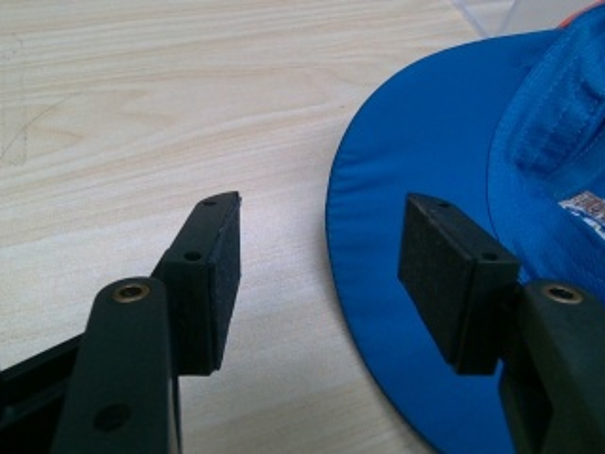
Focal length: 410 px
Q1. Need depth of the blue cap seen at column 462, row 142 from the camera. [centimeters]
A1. 16.1 centimeters.

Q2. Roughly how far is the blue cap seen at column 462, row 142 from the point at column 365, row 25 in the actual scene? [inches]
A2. 4.4 inches.

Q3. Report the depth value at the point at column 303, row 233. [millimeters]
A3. 161 millimeters.

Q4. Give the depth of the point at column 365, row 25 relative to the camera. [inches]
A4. 9.2 inches.

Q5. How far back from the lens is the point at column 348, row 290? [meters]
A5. 0.143 meters.

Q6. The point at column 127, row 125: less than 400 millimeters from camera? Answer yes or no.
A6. Yes.

